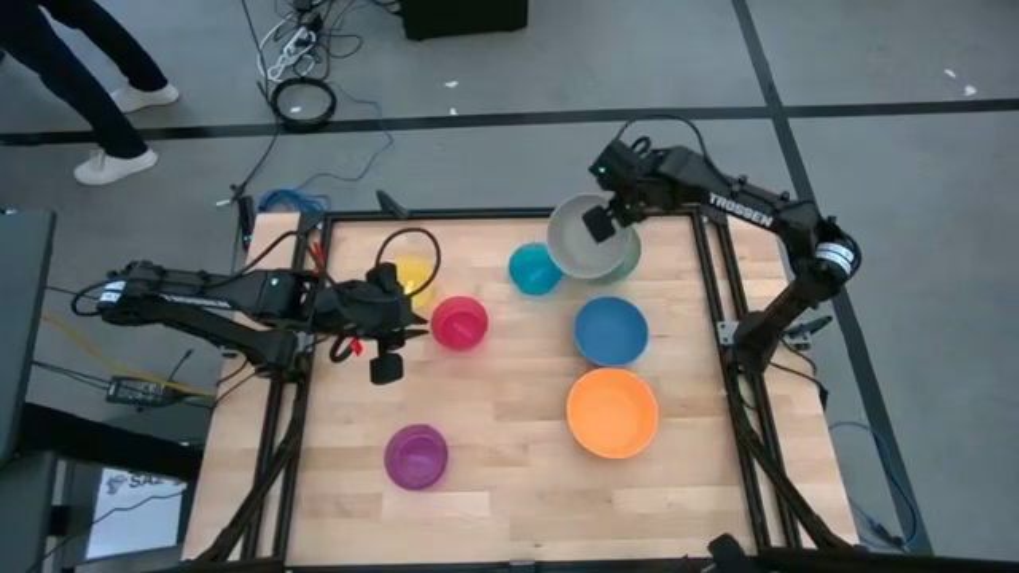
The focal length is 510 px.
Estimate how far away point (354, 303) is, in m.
0.66
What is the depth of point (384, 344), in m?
0.78
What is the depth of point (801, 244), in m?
0.68
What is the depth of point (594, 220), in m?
0.91
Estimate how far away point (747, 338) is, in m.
0.91
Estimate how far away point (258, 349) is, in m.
0.88
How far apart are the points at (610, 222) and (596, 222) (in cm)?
2.6
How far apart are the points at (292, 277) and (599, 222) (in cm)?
51.6
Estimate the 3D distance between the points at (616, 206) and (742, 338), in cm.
32.8
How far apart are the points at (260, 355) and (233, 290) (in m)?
0.26
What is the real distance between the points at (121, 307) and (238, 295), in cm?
17.6
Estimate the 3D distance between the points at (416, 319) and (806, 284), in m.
0.58
